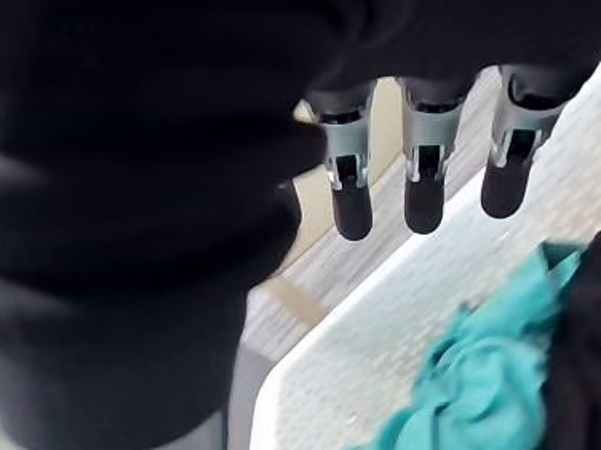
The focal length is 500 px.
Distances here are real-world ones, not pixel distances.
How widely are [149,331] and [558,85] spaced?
0.10 metres

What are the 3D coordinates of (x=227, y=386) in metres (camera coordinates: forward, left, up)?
(0.075, 0.011, -0.025)

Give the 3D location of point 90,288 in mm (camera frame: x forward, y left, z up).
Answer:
(57, 23, -7)

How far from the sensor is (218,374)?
7.0 cm

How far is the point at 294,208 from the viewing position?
0.07 m

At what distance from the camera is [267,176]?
6.4 centimetres

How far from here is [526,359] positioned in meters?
0.24

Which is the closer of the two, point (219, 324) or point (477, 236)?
point (219, 324)

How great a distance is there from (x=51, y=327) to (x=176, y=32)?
0.03 meters

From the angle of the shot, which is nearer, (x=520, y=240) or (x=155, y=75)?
(x=155, y=75)

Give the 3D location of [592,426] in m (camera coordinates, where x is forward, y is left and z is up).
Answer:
(0.199, -0.126, -0.086)

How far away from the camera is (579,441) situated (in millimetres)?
198

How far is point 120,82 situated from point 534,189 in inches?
10.55

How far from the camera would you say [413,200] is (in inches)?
6.82

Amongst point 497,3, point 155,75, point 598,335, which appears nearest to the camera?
point 155,75

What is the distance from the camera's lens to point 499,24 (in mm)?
79

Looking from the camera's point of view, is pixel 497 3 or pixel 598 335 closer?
pixel 497 3

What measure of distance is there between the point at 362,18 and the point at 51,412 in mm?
61

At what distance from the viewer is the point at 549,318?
0.816 ft

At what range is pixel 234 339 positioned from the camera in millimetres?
70

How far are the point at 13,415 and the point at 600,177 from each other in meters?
0.29

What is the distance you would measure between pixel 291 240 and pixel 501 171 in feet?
0.34

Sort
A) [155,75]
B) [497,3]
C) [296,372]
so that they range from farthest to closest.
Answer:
[296,372], [497,3], [155,75]
